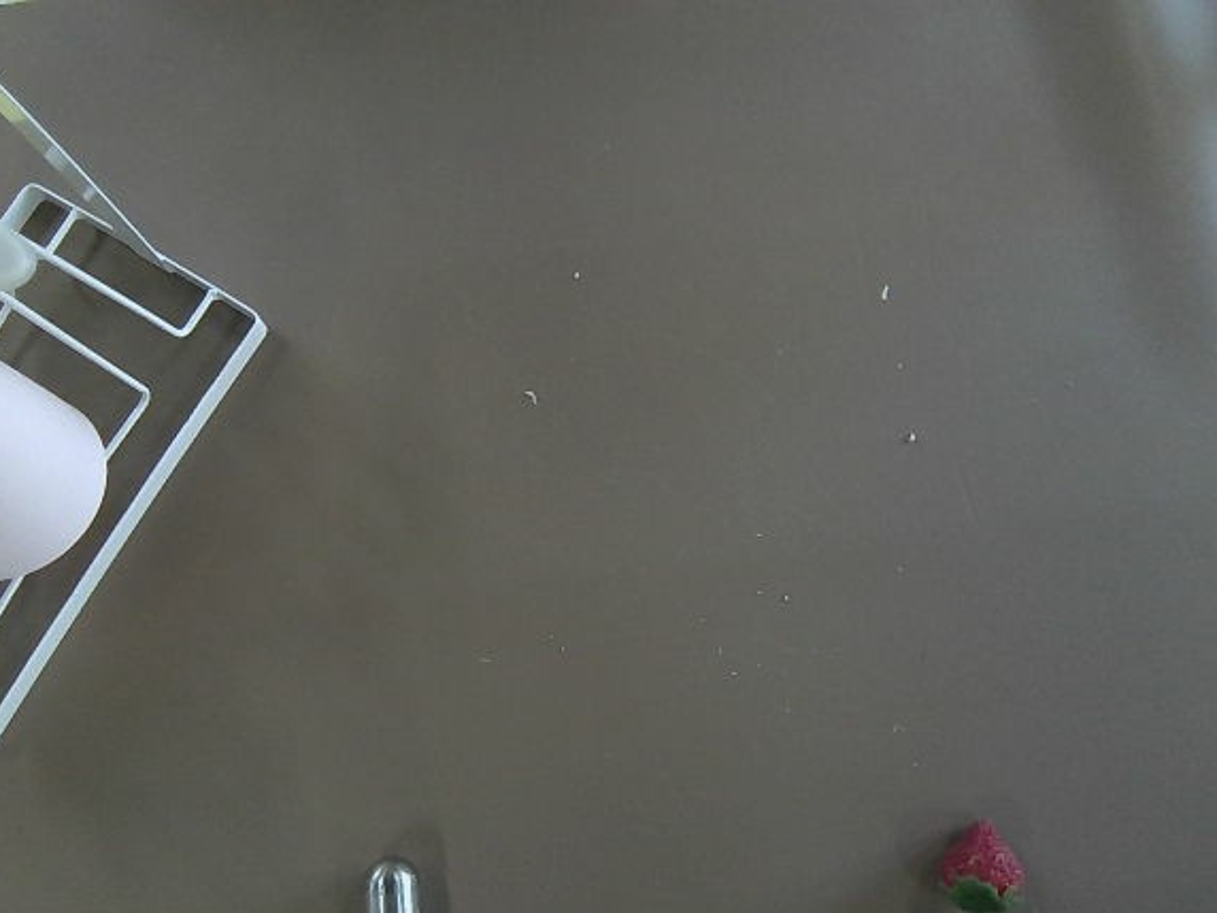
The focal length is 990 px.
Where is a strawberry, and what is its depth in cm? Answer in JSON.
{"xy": [984, 873], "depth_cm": 40.7}
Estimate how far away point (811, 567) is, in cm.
45.0
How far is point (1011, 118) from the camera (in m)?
0.485
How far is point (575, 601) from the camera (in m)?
0.446
